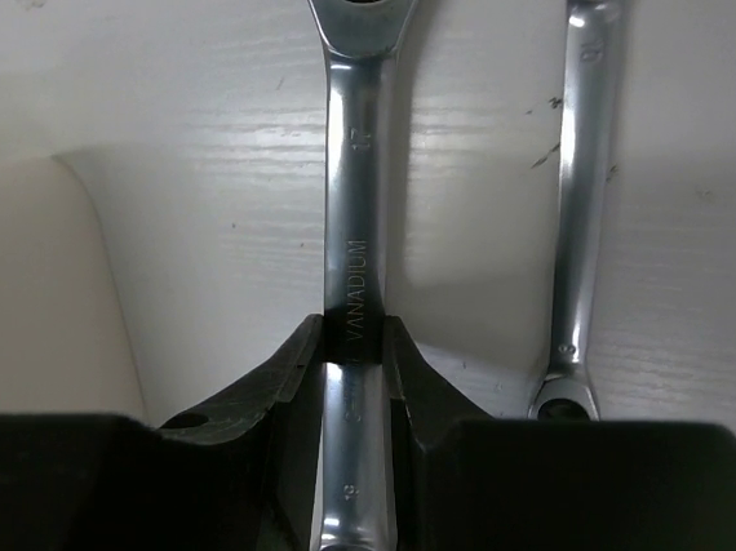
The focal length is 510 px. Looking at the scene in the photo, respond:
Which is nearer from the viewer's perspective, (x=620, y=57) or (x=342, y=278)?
(x=620, y=57)

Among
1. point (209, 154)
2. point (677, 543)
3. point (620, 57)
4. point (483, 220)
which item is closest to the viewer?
point (677, 543)

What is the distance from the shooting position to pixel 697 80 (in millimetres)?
108

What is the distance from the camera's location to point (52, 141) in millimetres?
176

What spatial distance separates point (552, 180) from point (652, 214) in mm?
25

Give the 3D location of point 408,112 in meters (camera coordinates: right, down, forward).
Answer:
(0.011, -0.042, 0.131)

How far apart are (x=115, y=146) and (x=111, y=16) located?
4.0 cm

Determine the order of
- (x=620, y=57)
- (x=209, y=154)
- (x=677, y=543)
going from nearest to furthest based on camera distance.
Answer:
(x=677, y=543), (x=620, y=57), (x=209, y=154)

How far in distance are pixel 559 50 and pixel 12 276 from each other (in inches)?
6.52

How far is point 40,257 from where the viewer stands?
162 millimetres

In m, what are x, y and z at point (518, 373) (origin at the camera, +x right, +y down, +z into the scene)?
(0.043, 0.028, 0.144)

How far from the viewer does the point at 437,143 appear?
0.13 metres

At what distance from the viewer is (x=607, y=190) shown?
121 millimetres

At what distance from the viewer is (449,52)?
123mm

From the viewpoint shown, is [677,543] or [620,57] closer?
[677,543]

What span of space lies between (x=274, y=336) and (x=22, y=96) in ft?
0.40

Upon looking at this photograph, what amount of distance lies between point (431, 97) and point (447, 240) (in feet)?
0.12

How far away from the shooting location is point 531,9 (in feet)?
0.38

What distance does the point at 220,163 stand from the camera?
0.510 ft

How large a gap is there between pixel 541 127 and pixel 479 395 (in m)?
0.08

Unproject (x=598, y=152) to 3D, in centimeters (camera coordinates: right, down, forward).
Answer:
(5.4, -2.9, 11.7)

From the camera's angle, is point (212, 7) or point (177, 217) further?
point (177, 217)

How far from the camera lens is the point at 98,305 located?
183 millimetres
